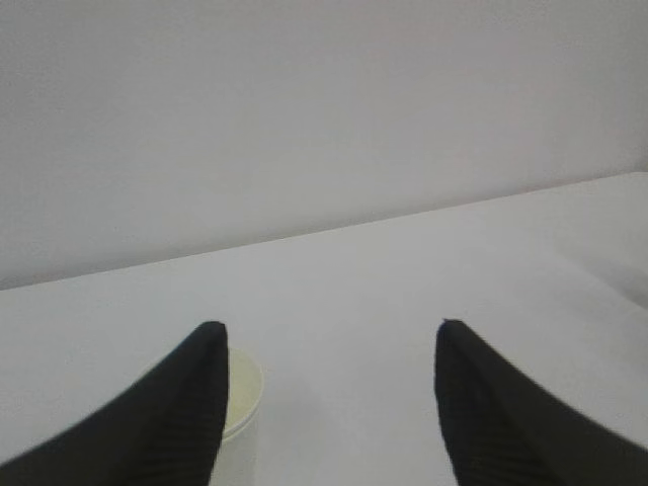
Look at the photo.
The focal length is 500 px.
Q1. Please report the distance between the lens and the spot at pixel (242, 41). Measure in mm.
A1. Looks like 491 mm.

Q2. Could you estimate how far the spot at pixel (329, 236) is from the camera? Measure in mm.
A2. It's 603 mm away.

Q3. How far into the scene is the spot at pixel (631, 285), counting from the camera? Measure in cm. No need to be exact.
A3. It's about 51 cm away.

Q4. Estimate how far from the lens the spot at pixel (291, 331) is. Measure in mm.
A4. Roughly 433 mm.

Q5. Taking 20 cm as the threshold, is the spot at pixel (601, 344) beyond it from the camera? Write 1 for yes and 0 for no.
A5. 1

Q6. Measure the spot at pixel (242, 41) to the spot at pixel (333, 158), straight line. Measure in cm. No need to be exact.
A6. That's roughly 17 cm.

